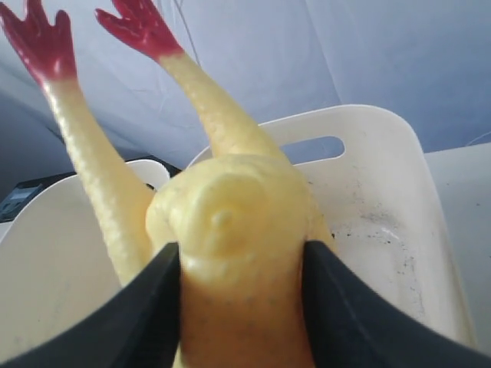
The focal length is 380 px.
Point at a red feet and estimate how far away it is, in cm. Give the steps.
Position in the image: (140, 28)
Edges: (122, 41), (161, 17)
Apparent size = √((161 - 122)² + (41 - 17)²) = 46 px
Real size ≈ 2.2 cm
Distance = focal length · real size / apparent size = 380 · 2.2 / 46 = 18.2 cm
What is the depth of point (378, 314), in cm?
7.5
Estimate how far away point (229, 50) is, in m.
0.51
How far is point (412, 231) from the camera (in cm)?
32.2
